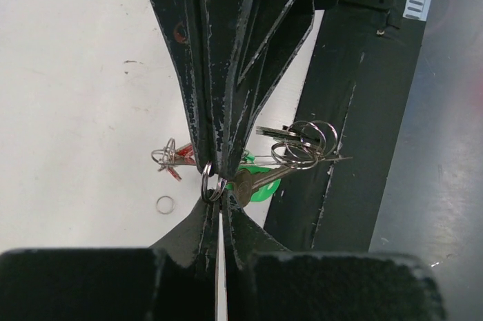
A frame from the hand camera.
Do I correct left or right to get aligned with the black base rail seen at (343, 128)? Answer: Right
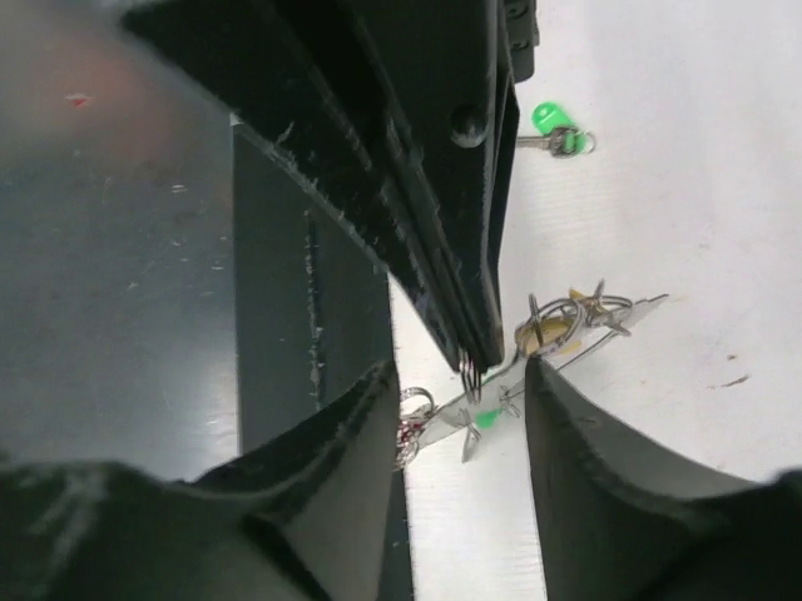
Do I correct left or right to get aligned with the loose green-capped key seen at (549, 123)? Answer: Right
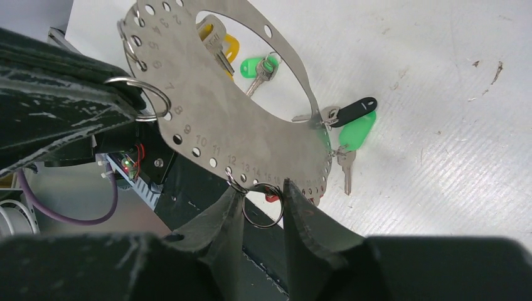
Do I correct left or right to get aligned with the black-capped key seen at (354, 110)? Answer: Right
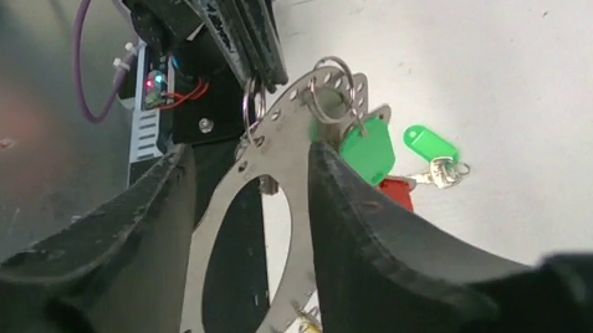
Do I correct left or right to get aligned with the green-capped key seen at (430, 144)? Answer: Right
